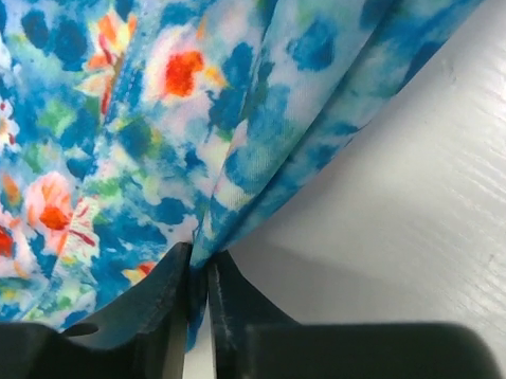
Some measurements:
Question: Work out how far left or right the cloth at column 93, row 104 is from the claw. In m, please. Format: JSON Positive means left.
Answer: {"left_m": 0.036}

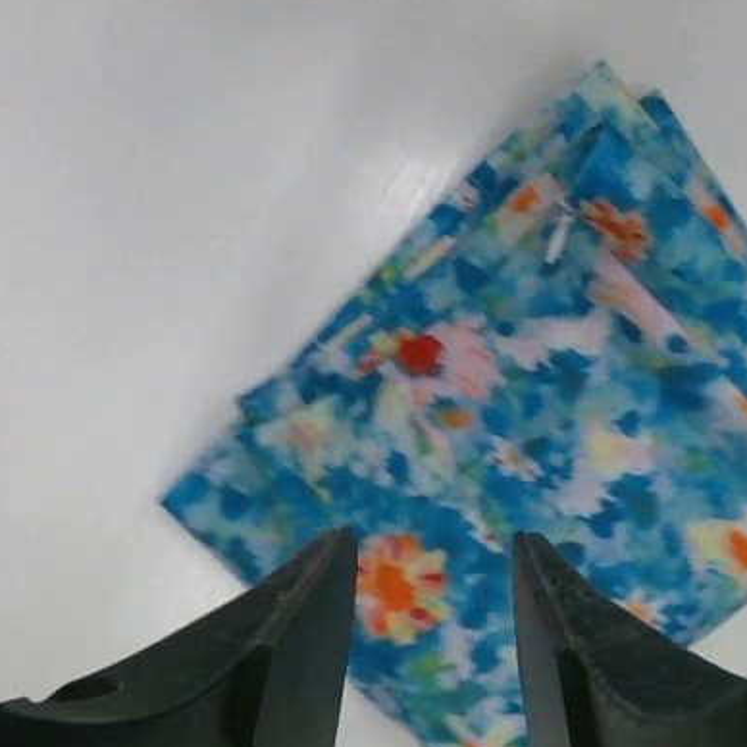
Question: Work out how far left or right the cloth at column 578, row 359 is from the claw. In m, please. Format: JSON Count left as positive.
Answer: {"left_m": -0.047}

